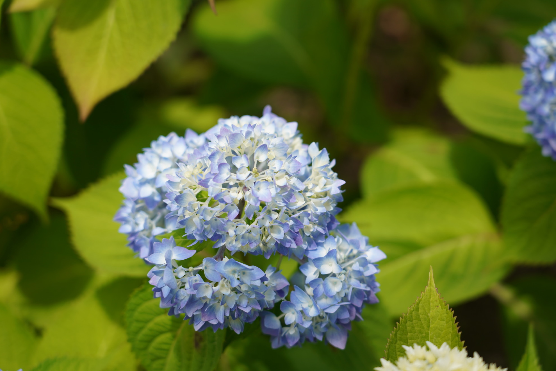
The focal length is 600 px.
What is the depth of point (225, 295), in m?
0.325
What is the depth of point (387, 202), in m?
0.526
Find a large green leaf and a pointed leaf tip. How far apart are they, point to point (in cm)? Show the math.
Large green leaf: pixel (431, 241), depth ≈ 52.0 cm
Pointed leaf tip: pixel (425, 323), depth ≈ 35.2 cm
Difference in the image plane ≈ 5.6 cm
Depth difference = 52.0 - 35.2 = 16.8 cm
Total distance = sqrt(difference in the image plane^2 + depth difference^2) = sqrt(5.6^2 + 16.8^2) = 17.7 cm
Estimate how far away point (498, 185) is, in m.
0.595
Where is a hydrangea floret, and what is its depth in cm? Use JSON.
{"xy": [246, 219], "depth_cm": 34.4}
